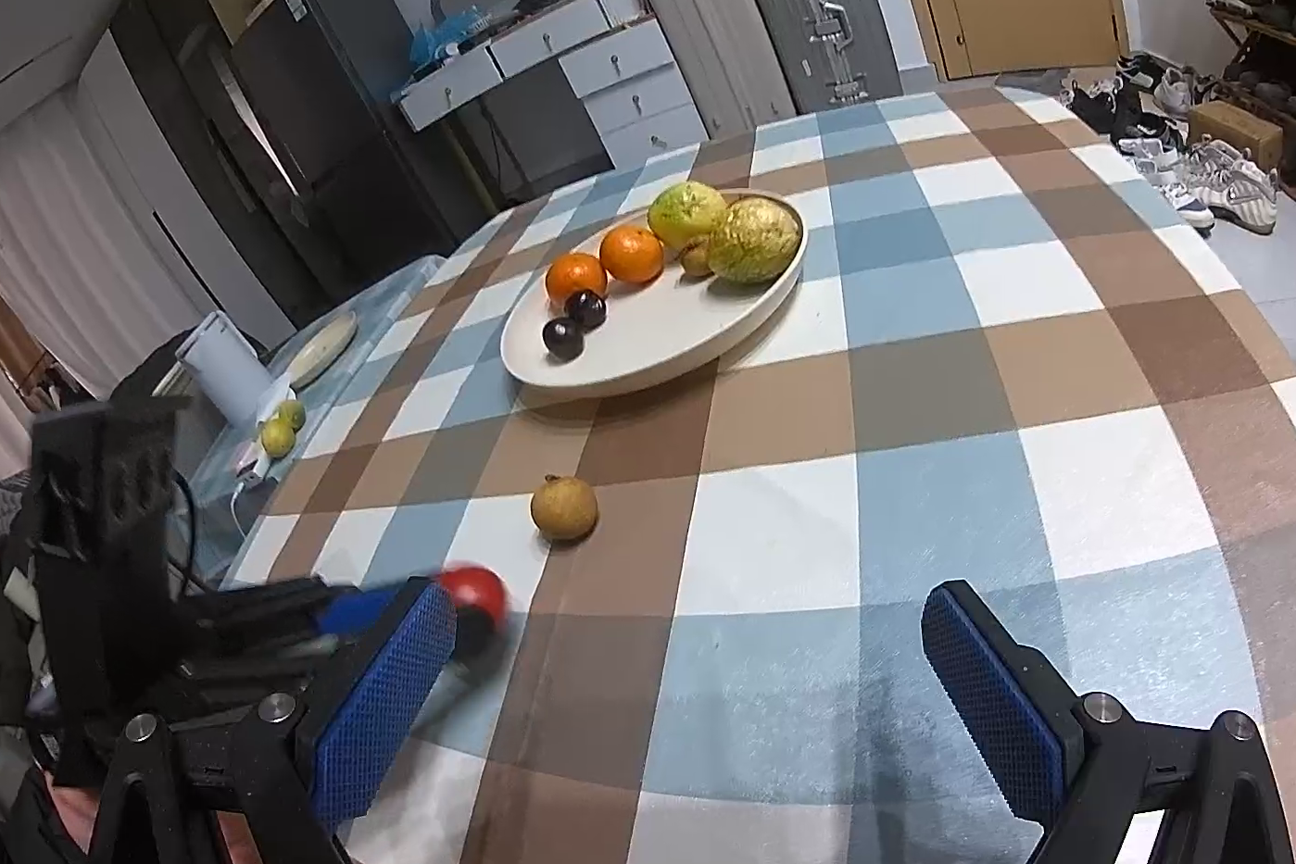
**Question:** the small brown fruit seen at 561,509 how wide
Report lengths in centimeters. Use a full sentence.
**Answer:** Side to side, the width of the small brown fruit seen at 561,509 is about 2.9 centimeters.

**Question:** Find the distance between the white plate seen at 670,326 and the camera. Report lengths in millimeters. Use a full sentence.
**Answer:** In camera coordinates, the white plate seen at 670,326 has a depth of 329 millimeters.

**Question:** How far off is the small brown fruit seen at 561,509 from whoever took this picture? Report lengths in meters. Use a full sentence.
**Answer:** Measured from the camera, the small brown fruit seen at 561,509 is 0.231 meters away.

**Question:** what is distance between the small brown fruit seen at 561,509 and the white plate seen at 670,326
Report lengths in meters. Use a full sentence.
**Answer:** A string stretched from the small brown fruit seen at 561,509 to the white plate seen at 670,326 would measure 0.142 meters.

